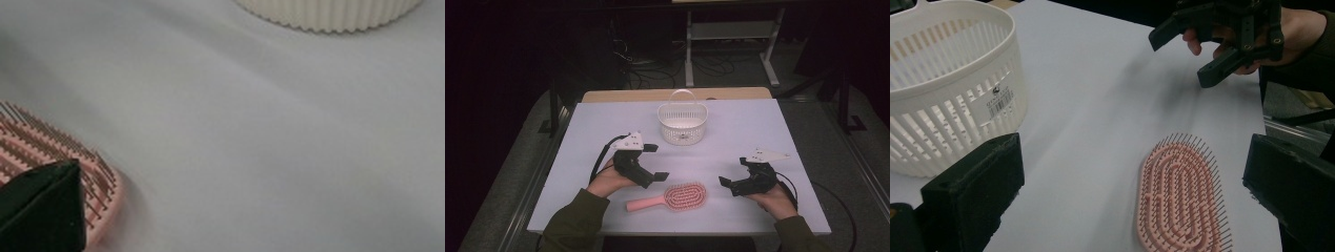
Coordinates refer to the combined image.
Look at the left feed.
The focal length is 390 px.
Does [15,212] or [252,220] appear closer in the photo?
[15,212]

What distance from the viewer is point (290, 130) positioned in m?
0.20

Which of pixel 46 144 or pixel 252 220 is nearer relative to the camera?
pixel 252 220

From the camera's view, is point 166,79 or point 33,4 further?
point 33,4

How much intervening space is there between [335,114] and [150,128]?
9.9 cm

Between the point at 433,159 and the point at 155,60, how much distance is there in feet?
0.56

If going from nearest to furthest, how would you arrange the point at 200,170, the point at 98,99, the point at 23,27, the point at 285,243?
1. the point at 285,243
2. the point at 200,170
3. the point at 98,99
4. the point at 23,27

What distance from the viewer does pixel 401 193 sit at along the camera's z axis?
166mm

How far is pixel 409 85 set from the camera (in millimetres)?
206

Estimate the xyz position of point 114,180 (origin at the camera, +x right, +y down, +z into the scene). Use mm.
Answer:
(-50, 26, 184)

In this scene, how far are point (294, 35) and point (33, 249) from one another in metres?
0.21

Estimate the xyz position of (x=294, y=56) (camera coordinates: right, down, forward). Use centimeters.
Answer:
(4.4, -4.2, 23.6)

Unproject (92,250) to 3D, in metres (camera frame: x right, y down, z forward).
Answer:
(-0.057, 0.055, 0.171)

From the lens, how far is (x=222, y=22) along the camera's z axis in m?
0.27

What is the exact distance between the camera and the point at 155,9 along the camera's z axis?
295 millimetres

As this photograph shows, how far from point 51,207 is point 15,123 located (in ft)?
0.53

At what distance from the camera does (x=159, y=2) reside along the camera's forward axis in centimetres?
30.0

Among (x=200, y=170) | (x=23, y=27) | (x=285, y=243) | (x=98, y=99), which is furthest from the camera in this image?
(x=23, y=27)

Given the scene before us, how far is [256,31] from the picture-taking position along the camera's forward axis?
0.846 feet

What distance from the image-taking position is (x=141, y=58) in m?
0.26

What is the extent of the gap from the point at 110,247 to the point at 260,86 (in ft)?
0.38

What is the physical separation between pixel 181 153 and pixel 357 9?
131 mm

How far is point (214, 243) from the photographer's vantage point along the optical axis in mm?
164
